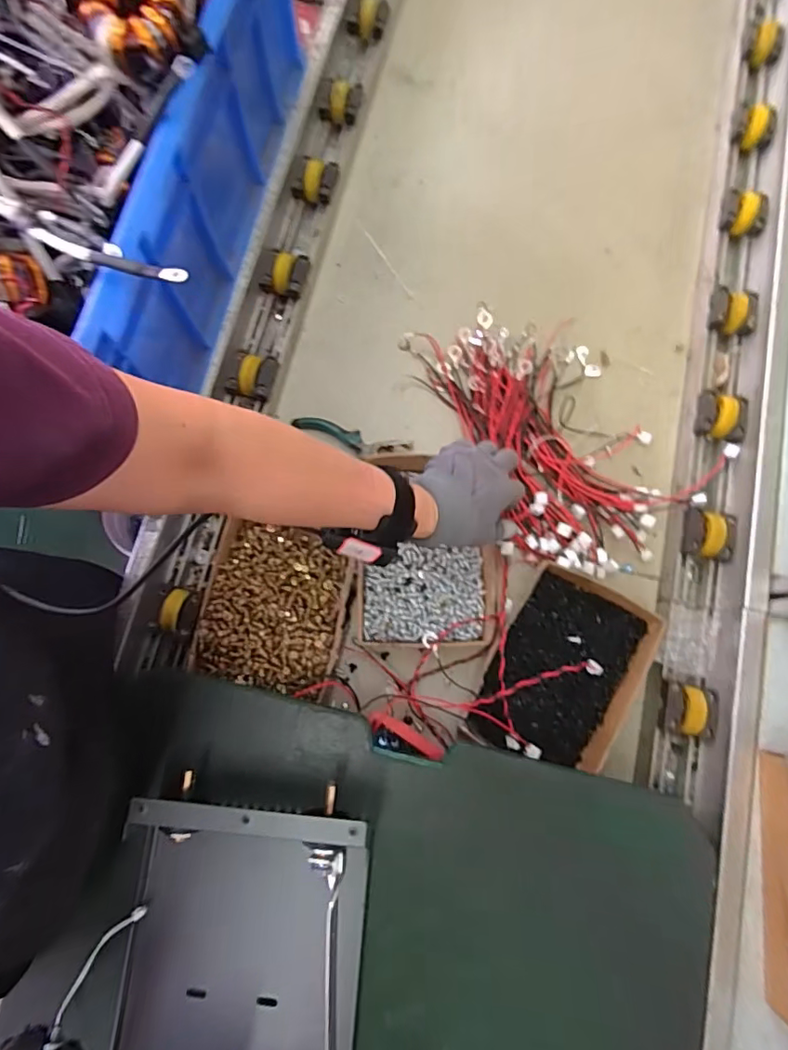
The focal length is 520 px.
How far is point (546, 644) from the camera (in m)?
0.549
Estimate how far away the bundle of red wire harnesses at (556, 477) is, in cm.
65.3
